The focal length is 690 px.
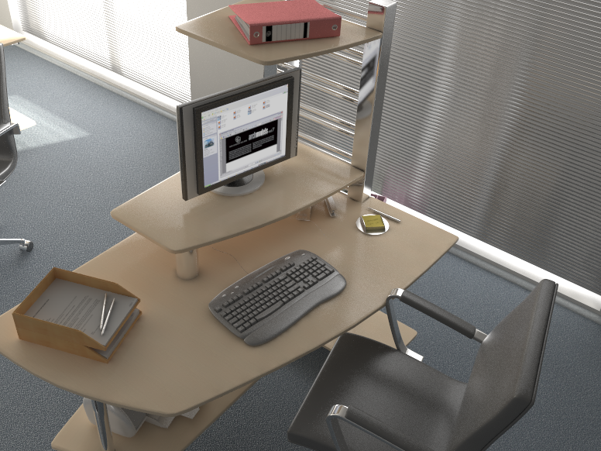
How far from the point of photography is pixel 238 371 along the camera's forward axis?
2117 mm

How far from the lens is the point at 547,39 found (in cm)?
297

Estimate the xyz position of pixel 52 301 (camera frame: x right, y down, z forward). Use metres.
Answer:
(-0.79, 0.24, 2.21)

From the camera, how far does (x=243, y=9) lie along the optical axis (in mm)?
2363

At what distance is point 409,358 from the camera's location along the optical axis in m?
2.45

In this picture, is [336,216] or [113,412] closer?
[113,412]

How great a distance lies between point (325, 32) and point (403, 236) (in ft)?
2.79

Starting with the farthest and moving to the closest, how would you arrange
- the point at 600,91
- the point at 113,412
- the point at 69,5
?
1. the point at 69,5
2. the point at 600,91
3. the point at 113,412

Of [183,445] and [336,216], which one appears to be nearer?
[183,445]

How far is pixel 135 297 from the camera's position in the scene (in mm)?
2239

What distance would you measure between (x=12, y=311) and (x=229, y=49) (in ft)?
3.65

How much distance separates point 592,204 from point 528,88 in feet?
2.06

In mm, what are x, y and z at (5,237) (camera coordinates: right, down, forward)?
(-1572, 63, 3686)

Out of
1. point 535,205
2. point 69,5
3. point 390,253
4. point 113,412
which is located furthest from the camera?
point 69,5

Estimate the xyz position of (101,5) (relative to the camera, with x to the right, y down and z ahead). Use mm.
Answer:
(-1399, -1546, 4801)

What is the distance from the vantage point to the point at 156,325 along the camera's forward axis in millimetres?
2248

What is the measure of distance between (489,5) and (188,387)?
2.14m

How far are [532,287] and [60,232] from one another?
2520 millimetres

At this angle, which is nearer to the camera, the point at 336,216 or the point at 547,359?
the point at 336,216

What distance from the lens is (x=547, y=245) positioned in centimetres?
347

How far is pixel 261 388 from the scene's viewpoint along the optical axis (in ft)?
9.78

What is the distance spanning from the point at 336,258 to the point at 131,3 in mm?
2888

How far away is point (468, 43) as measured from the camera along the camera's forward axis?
3.21m
